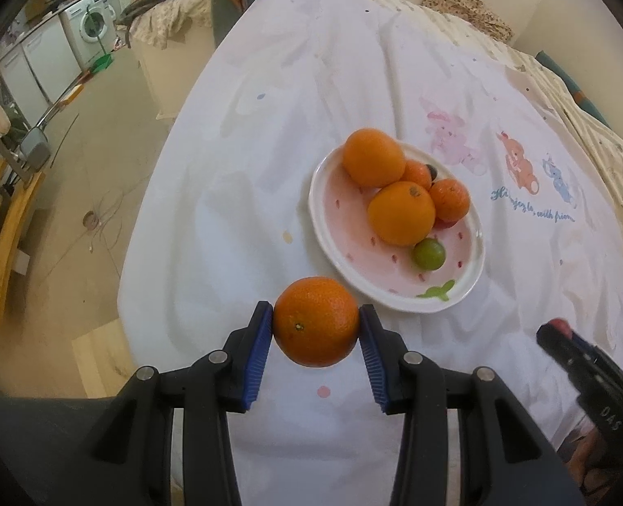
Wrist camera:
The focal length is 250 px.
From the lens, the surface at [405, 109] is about 311 mm away.
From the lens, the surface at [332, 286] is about 117 mm away.
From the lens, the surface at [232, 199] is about 199 mm away.
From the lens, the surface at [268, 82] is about 254 mm away.
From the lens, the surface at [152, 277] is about 196 mm away.
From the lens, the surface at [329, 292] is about 113 mm away.
